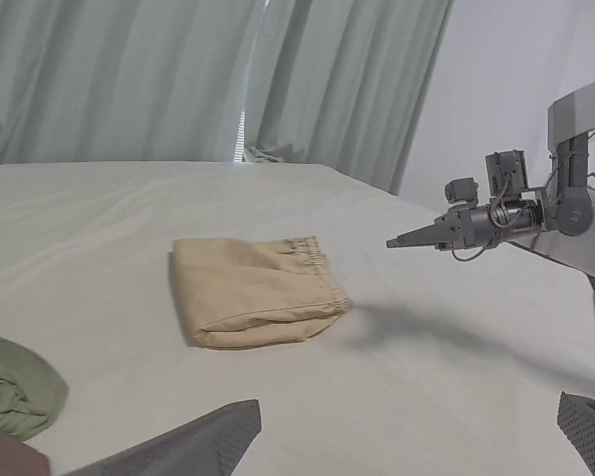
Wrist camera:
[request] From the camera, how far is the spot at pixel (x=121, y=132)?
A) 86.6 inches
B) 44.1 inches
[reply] B)
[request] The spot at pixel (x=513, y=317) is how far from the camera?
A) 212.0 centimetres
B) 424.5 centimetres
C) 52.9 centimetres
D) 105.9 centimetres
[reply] C)
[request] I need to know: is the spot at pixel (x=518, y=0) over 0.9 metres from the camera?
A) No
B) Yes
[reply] B)
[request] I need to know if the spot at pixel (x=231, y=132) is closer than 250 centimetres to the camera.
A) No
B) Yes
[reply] B)
